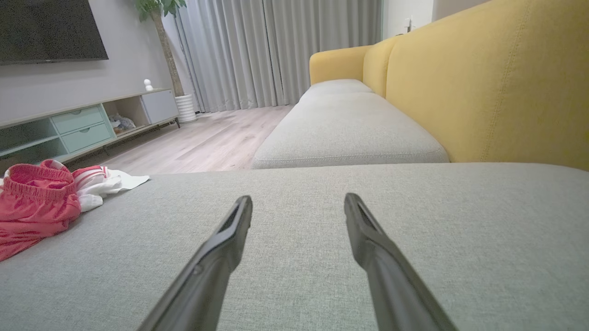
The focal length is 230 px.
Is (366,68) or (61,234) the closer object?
(61,234)

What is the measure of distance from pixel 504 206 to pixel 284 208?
281 mm

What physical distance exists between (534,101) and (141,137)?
3378 millimetres

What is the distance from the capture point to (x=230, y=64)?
3.546 m

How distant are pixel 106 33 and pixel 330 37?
2709mm

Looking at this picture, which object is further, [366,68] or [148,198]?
[366,68]

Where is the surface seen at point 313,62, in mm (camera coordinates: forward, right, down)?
(2656, 220, -1432)

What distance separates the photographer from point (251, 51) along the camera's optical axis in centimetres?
341.9

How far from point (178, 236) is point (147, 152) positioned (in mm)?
2270

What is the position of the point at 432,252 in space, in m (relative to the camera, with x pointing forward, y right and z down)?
(0.226, 0.138, 0.069)

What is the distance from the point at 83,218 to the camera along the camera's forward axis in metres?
0.381

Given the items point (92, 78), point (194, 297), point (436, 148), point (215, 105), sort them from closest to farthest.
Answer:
point (194, 297) < point (436, 148) < point (92, 78) < point (215, 105)

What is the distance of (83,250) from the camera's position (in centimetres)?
29.8

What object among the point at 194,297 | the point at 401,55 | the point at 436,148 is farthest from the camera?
the point at 401,55

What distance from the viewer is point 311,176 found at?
415 millimetres

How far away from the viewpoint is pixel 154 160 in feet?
6.190

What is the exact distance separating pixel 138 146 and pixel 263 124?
134.8 centimetres

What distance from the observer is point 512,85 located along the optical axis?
0.441 meters

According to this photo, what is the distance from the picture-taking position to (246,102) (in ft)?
12.409

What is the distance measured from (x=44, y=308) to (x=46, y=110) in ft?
8.339

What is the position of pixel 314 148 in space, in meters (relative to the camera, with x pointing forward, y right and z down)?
(0.651, 0.055, -0.103)

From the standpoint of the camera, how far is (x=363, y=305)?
191mm
